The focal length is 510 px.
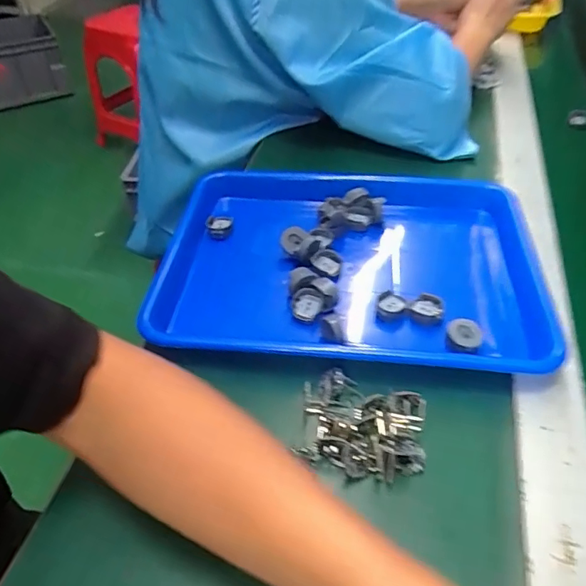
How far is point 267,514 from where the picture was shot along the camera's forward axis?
235mm

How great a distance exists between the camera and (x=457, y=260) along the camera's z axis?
0.567m

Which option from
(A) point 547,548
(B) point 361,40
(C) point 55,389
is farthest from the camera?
(B) point 361,40

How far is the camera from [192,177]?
0.733 metres

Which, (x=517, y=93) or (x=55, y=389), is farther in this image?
(x=517, y=93)

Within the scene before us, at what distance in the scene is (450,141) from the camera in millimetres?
629

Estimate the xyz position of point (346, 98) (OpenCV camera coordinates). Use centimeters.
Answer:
(6.4, -23.4, 61.6)

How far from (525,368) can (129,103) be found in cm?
219.6

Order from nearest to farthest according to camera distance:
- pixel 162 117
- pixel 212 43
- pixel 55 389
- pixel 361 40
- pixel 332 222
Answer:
pixel 55 389
pixel 332 222
pixel 361 40
pixel 212 43
pixel 162 117

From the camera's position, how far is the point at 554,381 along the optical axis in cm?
39.0

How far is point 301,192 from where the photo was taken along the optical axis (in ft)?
1.848

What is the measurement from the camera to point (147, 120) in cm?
74.8

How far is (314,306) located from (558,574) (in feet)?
0.813

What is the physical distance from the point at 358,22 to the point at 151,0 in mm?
274

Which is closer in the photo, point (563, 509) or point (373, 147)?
point (563, 509)

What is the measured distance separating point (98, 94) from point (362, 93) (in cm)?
200.4

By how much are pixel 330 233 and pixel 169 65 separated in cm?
34.2

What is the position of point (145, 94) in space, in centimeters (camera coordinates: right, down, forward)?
(-20.8, -28.0, 72.2)

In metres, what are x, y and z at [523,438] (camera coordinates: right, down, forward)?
(0.161, 0.102, 0.359)

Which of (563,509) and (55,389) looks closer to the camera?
(55,389)

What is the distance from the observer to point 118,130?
2093 mm

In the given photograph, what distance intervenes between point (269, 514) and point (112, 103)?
7.875 ft

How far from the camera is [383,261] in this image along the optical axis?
1.583 ft
